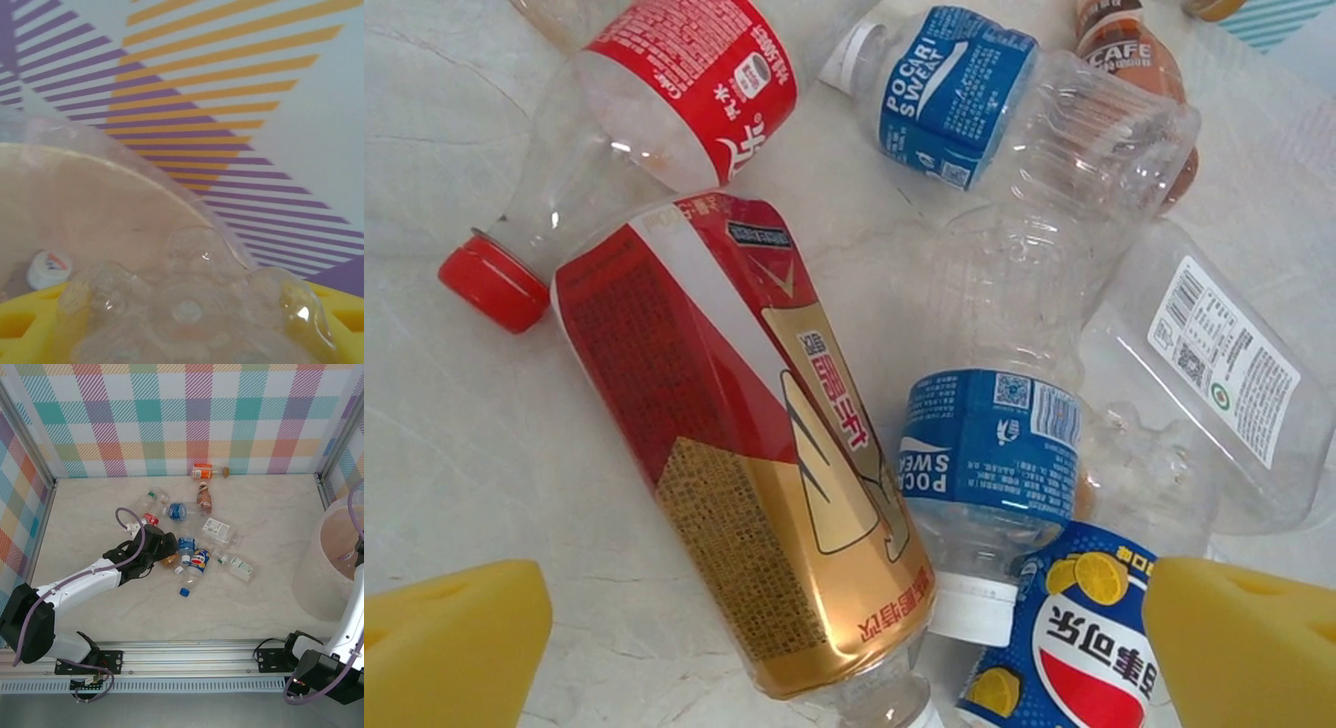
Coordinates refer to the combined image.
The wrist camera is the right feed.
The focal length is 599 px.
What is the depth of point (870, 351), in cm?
25.5
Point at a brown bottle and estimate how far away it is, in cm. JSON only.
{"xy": [1132, 46], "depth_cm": 30.2}
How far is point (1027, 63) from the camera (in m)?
0.230
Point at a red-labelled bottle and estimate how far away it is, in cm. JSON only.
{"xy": [691, 77], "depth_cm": 18.0}
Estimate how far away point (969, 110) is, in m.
0.235
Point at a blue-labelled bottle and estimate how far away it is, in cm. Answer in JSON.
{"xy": [993, 457], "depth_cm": 19.4}
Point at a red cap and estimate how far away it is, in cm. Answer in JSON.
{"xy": [492, 281], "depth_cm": 17.3}
